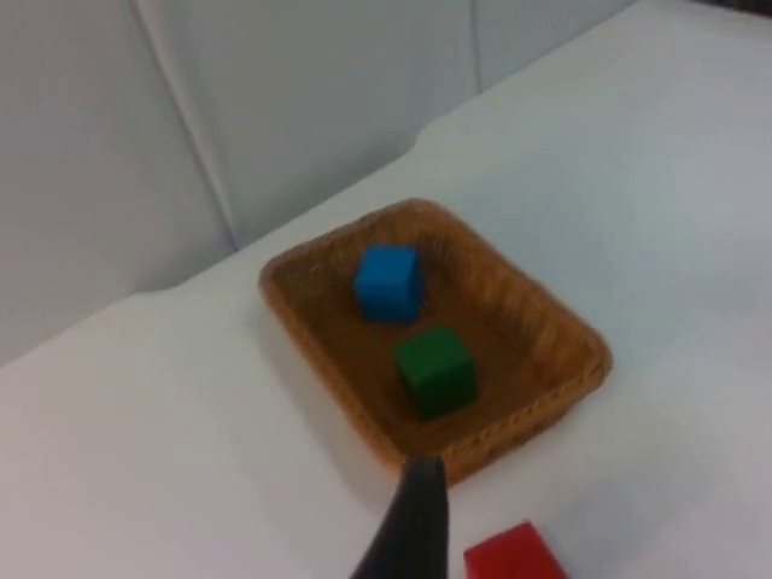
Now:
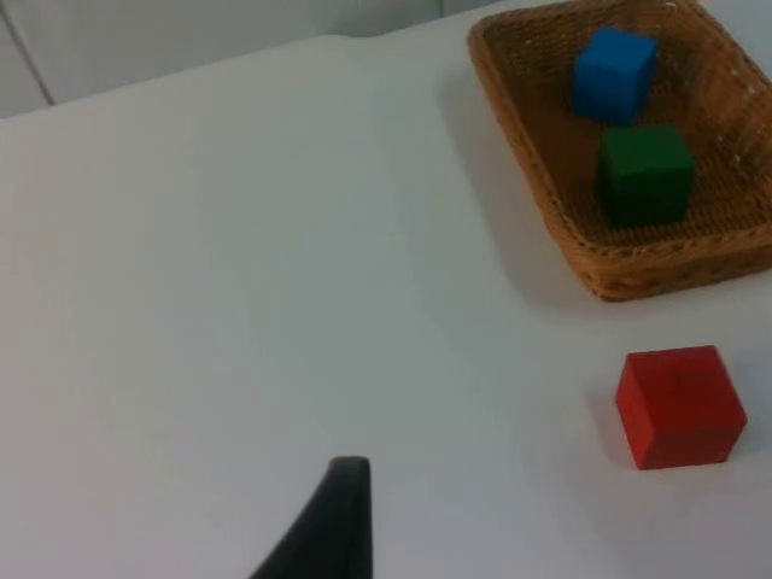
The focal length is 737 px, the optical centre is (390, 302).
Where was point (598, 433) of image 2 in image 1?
out of view
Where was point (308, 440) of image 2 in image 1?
out of view
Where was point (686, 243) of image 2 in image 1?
[482, 435]
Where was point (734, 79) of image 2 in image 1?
[485, 266]
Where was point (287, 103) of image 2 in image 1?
[107, 374]
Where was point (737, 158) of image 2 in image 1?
[507, 329]
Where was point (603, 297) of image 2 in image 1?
hidden
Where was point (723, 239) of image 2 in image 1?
[509, 422]
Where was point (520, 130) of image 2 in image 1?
[323, 362]
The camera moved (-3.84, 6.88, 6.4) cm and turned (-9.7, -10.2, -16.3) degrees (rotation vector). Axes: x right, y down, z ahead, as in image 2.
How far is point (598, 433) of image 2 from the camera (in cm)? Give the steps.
Same point in image 1: out of view, so can't triangulate
Estimated depth ≈ 43.9 cm
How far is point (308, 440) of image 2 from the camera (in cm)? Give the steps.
Same point in image 1: out of view, so can't triangulate
Estimated depth ≈ 44.9 cm
